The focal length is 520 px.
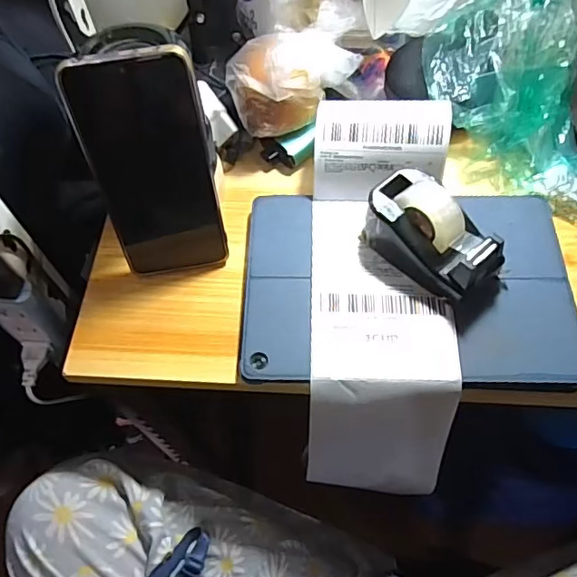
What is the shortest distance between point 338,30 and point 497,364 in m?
0.296

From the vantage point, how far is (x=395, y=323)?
1.220 feet

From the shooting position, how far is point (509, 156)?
17.52 inches

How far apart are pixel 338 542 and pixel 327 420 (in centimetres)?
18.6

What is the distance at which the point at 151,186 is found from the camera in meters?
0.819

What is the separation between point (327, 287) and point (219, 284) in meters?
0.088

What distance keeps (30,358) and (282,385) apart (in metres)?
0.227

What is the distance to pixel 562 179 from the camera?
0.431 m

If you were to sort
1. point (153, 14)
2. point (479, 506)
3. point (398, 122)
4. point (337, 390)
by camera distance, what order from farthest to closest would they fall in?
point (479, 506)
point (153, 14)
point (398, 122)
point (337, 390)

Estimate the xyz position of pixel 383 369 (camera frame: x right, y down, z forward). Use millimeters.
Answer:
(65, 56, 357)

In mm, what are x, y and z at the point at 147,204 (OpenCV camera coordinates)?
(-224, -133, 825)

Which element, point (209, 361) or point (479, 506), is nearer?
point (209, 361)

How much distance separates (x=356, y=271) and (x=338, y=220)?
0.051 metres

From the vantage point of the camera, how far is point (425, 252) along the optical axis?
14.69 inches

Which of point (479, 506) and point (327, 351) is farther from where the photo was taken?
point (479, 506)

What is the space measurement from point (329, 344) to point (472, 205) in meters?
0.179

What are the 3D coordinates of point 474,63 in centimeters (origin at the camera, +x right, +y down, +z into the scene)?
(15.9, -19.1, 44.2)

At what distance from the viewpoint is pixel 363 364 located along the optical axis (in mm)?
359

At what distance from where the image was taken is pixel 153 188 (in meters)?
0.821

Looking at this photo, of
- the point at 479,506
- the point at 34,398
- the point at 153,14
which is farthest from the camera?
the point at 479,506

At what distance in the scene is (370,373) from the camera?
1.167 feet

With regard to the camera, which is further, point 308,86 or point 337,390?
point 308,86

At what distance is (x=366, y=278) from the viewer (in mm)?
389
